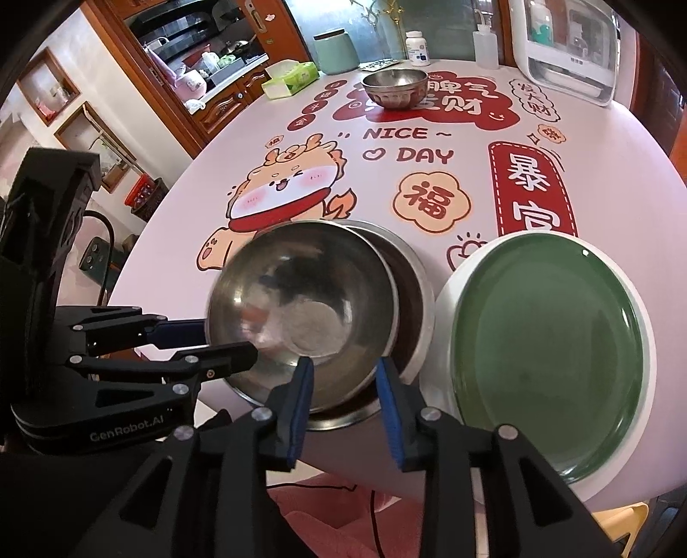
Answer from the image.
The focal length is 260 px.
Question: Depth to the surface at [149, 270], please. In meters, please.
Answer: 0.359 m, roughly.

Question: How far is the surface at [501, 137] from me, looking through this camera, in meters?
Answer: Maybe 0.264 m.

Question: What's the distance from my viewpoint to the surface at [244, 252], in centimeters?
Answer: The camera is 17.4 cm from the surface at [244, 252].

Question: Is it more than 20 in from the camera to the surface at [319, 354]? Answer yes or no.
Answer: no

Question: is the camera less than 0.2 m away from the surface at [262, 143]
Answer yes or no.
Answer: no

